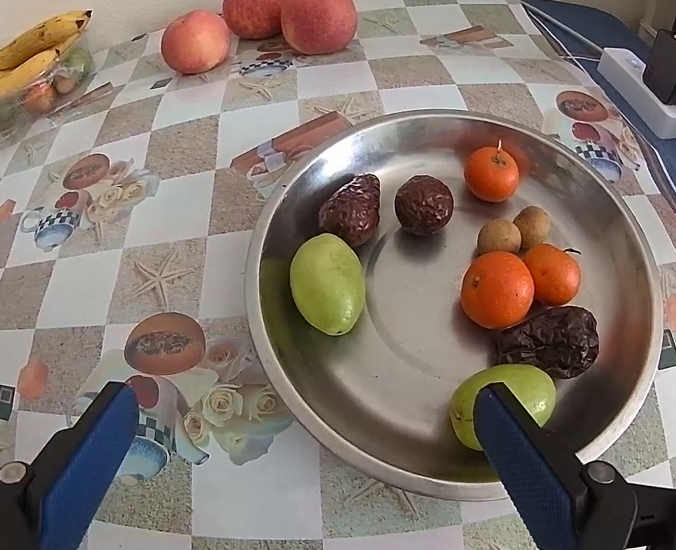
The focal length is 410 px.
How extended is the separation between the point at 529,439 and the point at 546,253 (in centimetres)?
14.7

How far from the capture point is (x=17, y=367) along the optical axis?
221 mm

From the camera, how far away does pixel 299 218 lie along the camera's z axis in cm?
24.3

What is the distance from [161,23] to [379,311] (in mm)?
508

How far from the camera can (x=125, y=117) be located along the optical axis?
0.345 meters

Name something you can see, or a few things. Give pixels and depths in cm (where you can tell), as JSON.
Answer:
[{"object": "black charger", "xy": [651, 85]}, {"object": "steel plate", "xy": [611, 226], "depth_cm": 21.8}]

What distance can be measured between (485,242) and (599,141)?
0.557ft

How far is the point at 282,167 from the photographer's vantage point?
0.955 ft

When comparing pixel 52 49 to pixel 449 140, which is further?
pixel 52 49

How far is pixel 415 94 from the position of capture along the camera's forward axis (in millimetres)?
310

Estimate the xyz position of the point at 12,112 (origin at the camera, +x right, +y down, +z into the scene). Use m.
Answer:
(-0.424, -0.217, 0.380)

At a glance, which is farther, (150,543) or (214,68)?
(214,68)

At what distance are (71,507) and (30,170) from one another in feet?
1.353

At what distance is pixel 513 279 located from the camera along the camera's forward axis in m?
0.191

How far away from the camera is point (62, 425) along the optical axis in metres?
0.199

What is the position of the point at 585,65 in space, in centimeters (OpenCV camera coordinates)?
(28.1, -22.9, 35.1)

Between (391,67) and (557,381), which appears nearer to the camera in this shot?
(557,381)

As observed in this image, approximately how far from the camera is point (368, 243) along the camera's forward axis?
25.3cm
